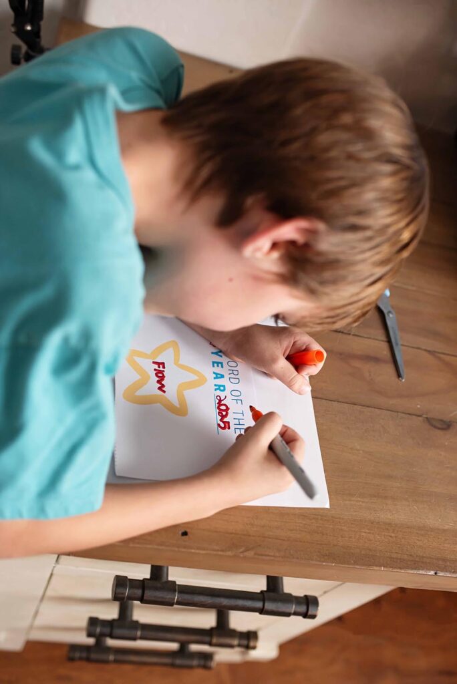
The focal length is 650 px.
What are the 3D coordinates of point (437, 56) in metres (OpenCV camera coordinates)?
(0.37, -0.51, 1.15)

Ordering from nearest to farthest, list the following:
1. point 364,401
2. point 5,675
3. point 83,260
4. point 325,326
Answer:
point 83,260
point 325,326
point 364,401
point 5,675

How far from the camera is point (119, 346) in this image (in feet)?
1.64

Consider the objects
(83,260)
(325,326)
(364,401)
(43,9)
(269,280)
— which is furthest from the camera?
(43,9)

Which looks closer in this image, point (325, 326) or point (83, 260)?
point (83, 260)

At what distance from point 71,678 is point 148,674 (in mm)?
142

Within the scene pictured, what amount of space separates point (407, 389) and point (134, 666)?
2.61 feet

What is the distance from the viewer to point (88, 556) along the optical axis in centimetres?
60

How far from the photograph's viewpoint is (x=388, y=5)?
3.52 feet

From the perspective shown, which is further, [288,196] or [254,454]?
[254,454]

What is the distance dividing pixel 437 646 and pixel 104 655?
2.59 feet

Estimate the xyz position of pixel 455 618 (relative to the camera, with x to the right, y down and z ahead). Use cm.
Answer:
(52, 63, 148)

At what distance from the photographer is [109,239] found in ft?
1.50

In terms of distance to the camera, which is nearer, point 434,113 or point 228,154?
point 228,154

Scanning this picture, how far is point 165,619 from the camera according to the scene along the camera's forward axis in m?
1.00

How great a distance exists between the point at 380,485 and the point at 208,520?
21 cm

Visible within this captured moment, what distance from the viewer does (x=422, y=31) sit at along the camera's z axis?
3.65ft

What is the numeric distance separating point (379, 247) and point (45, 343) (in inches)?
10.7

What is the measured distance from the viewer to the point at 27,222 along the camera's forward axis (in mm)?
459

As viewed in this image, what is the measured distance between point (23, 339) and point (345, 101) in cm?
30

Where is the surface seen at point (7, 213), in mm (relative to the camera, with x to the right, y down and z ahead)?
(-161, -94, 470)

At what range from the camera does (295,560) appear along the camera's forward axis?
638 mm

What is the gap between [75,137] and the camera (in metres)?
0.45
